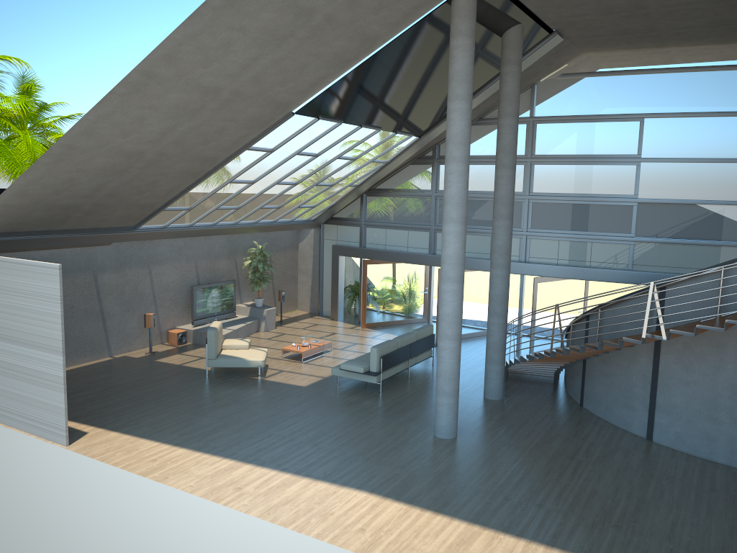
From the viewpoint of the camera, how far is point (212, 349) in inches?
517

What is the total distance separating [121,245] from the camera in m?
14.6

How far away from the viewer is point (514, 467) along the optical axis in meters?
9.28

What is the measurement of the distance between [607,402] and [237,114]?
8.03 meters

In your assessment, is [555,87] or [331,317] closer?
[555,87]

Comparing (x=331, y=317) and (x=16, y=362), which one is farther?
(x=331, y=317)

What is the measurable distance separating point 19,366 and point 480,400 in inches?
315

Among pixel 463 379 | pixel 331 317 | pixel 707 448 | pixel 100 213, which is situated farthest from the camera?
pixel 331 317

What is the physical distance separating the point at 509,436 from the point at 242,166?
279 inches

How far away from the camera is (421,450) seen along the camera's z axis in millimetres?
9813

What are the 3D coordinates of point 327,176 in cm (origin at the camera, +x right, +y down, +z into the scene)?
(-98, -242, 1536)

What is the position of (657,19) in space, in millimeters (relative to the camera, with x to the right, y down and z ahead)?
(5208, -4638, 11504)

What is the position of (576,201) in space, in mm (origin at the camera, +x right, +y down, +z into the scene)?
(4878, -1767, 14995)

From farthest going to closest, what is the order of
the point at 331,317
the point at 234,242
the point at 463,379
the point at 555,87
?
the point at 331,317, the point at 234,242, the point at 555,87, the point at 463,379

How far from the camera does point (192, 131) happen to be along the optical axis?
1028 centimetres

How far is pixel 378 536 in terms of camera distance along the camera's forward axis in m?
7.34

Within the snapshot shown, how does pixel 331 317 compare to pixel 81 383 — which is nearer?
pixel 81 383

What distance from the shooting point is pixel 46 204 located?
1069cm

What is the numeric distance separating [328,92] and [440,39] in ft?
6.74

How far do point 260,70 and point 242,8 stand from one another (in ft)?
5.37

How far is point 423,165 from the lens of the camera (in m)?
17.1

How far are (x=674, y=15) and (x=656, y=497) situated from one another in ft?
26.8

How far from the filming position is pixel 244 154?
1197cm
